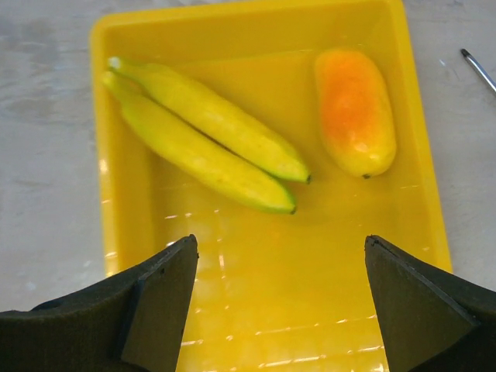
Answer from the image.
Should someone push the orange mango rightward, as the camera sees it, to bring it within the gripper's reach?

no

After a vertical cut through the gripper's center, which piece, right or left, should I keep to get rid of the orange mango?

left

